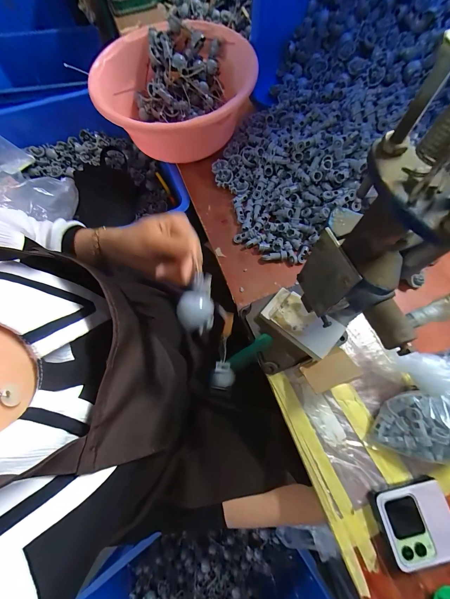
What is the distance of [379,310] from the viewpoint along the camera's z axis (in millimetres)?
217

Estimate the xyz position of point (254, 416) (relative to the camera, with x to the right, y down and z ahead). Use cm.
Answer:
(5.1, 20.4, 43.0)

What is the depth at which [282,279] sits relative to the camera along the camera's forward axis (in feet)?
1.472

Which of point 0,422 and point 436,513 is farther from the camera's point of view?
point 436,513

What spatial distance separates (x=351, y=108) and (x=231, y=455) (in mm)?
692

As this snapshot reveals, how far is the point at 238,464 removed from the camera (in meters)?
0.398

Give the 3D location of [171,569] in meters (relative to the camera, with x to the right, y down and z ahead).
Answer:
(-0.169, 0.847, 0.776)

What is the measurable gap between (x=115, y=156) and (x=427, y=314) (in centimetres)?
89.6

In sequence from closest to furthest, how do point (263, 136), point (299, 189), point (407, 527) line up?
point (407, 527) < point (299, 189) < point (263, 136)

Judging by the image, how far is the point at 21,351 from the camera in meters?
0.198

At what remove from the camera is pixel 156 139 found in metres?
0.473

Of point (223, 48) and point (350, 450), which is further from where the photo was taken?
point (223, 48)

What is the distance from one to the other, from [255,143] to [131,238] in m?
0.410

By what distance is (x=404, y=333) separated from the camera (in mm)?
207

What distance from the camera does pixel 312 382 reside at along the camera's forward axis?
34.6cm

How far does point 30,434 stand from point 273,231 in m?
0.432

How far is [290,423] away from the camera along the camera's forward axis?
364 mm

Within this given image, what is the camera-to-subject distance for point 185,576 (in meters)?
0.762

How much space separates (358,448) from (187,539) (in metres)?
0.766

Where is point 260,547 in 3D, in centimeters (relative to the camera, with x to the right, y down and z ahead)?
(10.7, 74.4, 74.4)

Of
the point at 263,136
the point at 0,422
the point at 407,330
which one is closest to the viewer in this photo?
the point at 0,422

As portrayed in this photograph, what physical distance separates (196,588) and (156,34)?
143.7cm
